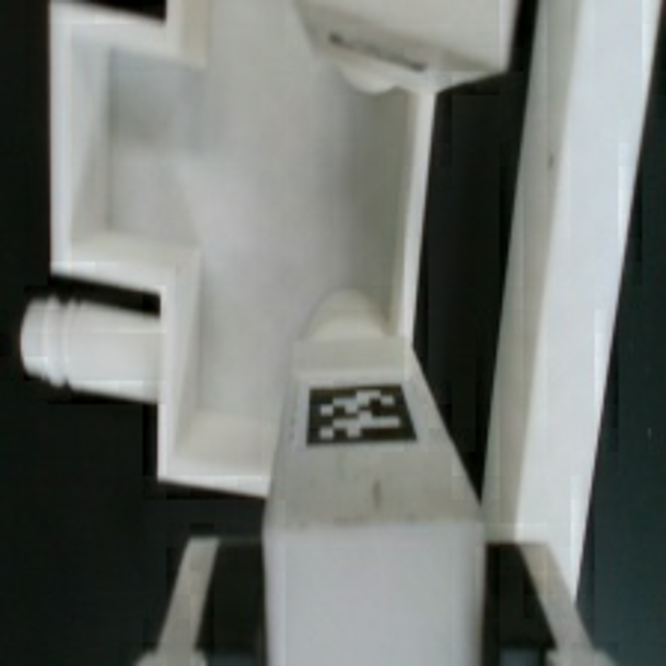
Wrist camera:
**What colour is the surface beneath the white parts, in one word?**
Black

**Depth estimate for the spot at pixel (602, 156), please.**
Measured from the camera, the spot at pixel (602, 156) is 12.6 centimeters away.

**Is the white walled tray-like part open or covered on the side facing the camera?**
It is open on the side facing the camera, with its inside visible.

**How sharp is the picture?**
Blurry and low resolution

